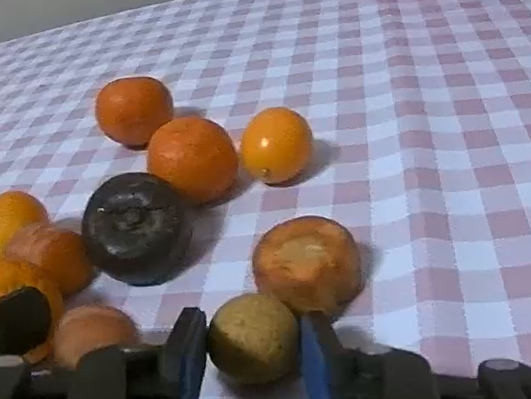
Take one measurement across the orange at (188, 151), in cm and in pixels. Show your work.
Actual size: about 3.9 cm
Endpoints: (157, 130), (233, 181)
Size in the image = sqrt((233 - 157)^2 + (181 - 130)^2) = 92 px
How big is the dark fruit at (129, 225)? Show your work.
Actual size: about 4.1 cm
Endpoints: (86, 209), (187, 247)
Size in the image = sqrt((187 - 86)^2 + (247 - 209)^2) = 108 px
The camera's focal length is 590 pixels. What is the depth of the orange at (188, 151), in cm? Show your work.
Distance = focal length * actual size / size in the image = 590 * 3.9 / 92 = 25.0 cm
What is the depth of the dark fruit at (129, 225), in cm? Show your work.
Distance = focal length * actual size / size in the image = 590 * 4.1 / 108 = 22.4 cm
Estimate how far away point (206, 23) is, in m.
0.465
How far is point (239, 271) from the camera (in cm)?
21.0
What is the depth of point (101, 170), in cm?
30.0
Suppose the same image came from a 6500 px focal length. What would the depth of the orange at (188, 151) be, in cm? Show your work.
Distance = focal length * actual size / size in the image = 6500 * 3.9 / 92 = 275.5 cm
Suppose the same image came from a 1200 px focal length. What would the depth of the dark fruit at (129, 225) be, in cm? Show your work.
Distance = focal length * actual size / size in the image = 1200 * 4.1 / 108 = 45.6 cm
